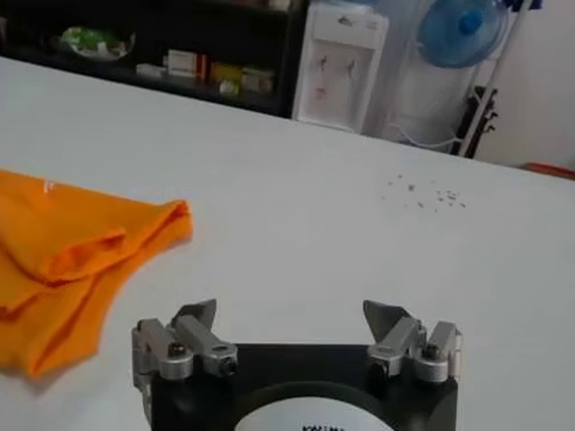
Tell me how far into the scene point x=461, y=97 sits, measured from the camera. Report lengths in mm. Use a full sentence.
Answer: From the lens, point x=461, y=97 is about 1772 mm away.
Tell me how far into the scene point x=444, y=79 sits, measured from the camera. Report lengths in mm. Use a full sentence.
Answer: From the lens, point x=444, y=79 is about 1752 mm away.
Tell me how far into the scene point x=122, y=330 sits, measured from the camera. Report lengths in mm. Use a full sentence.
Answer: From the lens, point x=122, y=330 is about 285 mm away.
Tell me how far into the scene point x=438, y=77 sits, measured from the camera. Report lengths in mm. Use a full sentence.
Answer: From the lens, point x=438, y=77 is about 1755 mm away.
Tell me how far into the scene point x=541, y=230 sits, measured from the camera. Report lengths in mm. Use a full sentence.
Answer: From the lens, point x=541, y=230 is about 499 mm away.
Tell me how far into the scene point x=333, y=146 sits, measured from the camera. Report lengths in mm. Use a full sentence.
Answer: From the lens, point x=333, y=146 is about 613 mm away.
